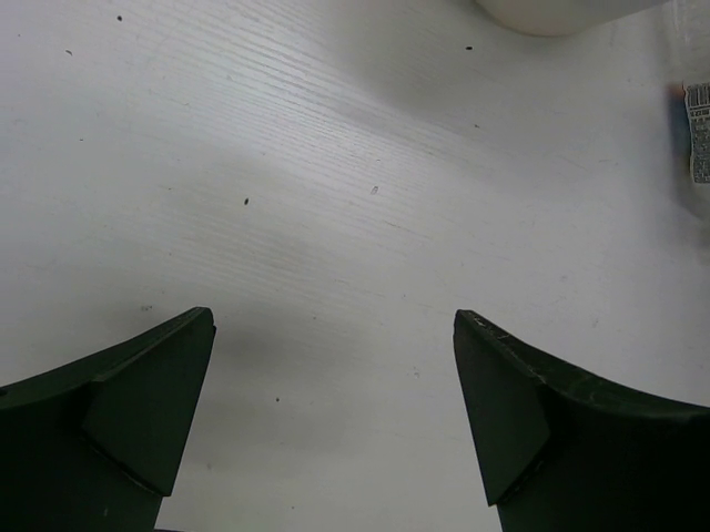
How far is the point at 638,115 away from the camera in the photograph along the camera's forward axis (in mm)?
293

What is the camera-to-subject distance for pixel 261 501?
0.276 meters

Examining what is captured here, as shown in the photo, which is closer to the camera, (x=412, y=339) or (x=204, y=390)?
(x=204, y=390)

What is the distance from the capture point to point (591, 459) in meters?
0.064

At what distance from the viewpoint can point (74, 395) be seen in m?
0.078

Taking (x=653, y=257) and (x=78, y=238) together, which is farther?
(x=653, y=257)

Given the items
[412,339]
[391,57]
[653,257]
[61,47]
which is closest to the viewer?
[61,47]

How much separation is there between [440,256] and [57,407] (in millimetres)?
231

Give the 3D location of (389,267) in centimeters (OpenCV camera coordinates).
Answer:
(2.6, -0.2, 26.7)

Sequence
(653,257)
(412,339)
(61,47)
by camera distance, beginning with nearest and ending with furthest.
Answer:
(61,47)
(412,339)
(653,257)

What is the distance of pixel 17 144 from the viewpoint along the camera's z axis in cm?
20.5

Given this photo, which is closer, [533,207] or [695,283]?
[533,207]

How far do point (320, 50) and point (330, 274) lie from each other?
0.403 ft

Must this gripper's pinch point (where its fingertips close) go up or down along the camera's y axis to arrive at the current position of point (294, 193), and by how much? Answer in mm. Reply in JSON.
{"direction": "up", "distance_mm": 60}

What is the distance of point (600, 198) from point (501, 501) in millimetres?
261

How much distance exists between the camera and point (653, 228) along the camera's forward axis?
1.037 feet

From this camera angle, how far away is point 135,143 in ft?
0.714

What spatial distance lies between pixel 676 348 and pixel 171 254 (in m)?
0.383

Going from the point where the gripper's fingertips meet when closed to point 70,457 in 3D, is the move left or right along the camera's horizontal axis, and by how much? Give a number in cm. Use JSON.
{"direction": "left", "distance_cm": 4.4}

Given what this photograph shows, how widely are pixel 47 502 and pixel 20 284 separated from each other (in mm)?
185

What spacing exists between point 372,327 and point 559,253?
141 mm

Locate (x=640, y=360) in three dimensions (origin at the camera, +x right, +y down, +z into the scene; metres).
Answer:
(0.231, 0.071, 0.338)

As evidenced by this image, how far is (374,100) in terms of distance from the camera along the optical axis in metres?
0.244

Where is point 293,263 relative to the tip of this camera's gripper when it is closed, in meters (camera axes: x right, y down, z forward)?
(-0.025, -0.021, 0.101)

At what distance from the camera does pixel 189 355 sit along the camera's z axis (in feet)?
0.428

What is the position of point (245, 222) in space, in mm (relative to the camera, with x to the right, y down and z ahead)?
(-55, -26, 239)

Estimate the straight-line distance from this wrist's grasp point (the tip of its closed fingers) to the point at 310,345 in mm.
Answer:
119
